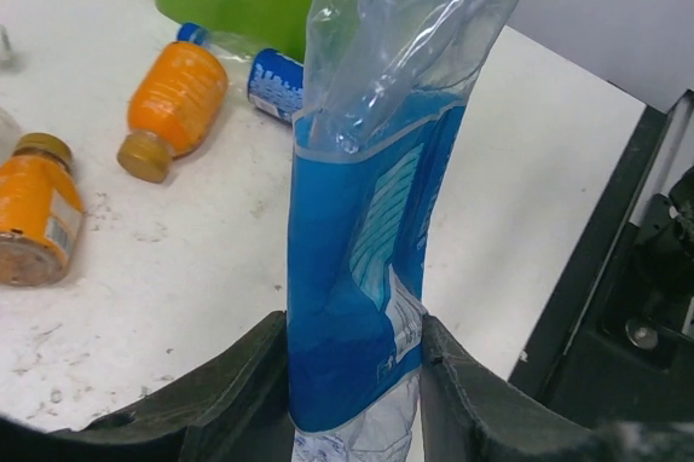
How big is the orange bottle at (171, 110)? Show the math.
Physical span ≈ 12.4 cm
Edges: (131, 174), (209, 53)
Span in the image = √((209 − 131)² + (174 − 53)²) = 144 px
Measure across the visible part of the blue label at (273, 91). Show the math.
Physical span ≈ 5.2 cm
Edges: (264, 110), (290, 58)
Span in the image = √((290 − 264)² + (110 − 58)²) = 58 px
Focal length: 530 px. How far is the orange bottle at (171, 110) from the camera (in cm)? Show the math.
Distance = focal length × physical span ÷ span in the image = 530 × 12.4 ÷ 144 = 45.6 cm
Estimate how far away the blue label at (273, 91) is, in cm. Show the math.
Distance = focal length × physical span ÷ span in the image = 530 × 5.2 ÷ 58 = 47.5 cm
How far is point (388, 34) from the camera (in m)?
0.092
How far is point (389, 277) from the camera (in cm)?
11.7
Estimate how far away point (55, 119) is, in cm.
46.1
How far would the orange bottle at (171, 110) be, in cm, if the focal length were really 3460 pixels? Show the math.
Distance = focal length × physical span ÷ span in the image = 3460 × 12.4 ÷ 144 = 297.9 cm
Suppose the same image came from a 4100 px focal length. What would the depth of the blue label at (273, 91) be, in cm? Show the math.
Distance = focal length × physical span ÷ span in the image = 4100 × 5.2 ÷ 58 = 367.6 cm
